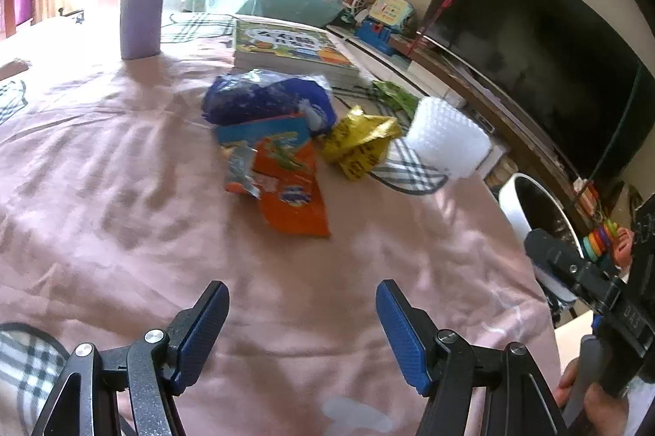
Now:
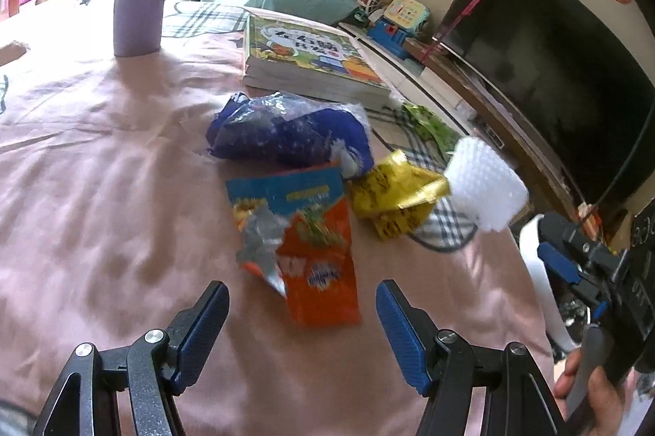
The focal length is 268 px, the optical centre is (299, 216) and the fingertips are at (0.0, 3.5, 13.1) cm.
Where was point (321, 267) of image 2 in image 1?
[292, 189]
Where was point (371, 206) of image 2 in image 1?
[337, 150]
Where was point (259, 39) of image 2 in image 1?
[244, 38]
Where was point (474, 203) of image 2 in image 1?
[439, 153]
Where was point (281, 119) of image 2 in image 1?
[257, 86]
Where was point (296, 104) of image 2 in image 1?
[269, 76]
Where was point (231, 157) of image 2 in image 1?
[222, 122]
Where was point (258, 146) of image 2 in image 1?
[241, 108]
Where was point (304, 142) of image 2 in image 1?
[276, 102]
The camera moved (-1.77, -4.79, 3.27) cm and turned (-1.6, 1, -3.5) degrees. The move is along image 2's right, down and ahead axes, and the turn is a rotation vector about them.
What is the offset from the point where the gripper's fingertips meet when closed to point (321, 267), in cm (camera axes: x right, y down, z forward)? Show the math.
Same point in image 1: (292, 189)
Lens distortion: small
Without the rotation = (292, 189) rotated by (1.6, -1, 3.5) degrees = (289, 181)
Parallax in y = 181 − 267 = -86 px
Pixels from centre = 181 − 216 = -35 px
Depth = (focal length × move down − pixels from centre × move ahead) ÷ parallax = (268 × (-4.79) − (-35) × 3.27) ÷ (-86) = (-1283.72 − (-114.45)) ÷ (-86) = -1169.27 ÷ (-86) = 13.6 cm
Right of the camera = (x − centre x) × depth ÷ focal length = (321 − 299) × 13.6 ÷ 268 = 1.1 cm
Down from the camera = (y − centre y) × depth ÷ focal length = (267 − 216) × 13.6 ÷ 268 = 2.6 cm
From the fingertips = (right, down, depth) − fingertips = (1.1, 2.6, 13.6) − (0.0, 3.5, 13.1) = (1.1, -0.9, 0.5) cm
Is that point where the fingertips would close? maybe
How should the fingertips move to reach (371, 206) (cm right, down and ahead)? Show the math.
Same point in image 1: (337, 150)
Lens distortion: small
Without the rotation = (337, 150) rotated by (1.6, -1, 3.5) degrees = (337, 145)
Parallax in y = 145 − 206 = -61 px
Pixels from centre = 145 − 216 = -71 px
Depth = (focal length × move down − pixels from centre × move ahead) ÷ parallax = (268 × (-4.79) − (-71) × 3.27) ÷ (-61) = (-1283.72 − (-232.17)) ÷ (-61) = -1051.55 ÷ (-61) = 17.2 cm
Right of the camera ≈ 4.8 cm
Down from the camera ≈ -0.7 cm
From the fingertips = (right, down, depth) − fingertips = (4.8, -0.7, 17.2) − (0.0, 3.5, 13.1) = (4.8, -4.2, 4.1) cm
Is that point where the fingertips would close? no
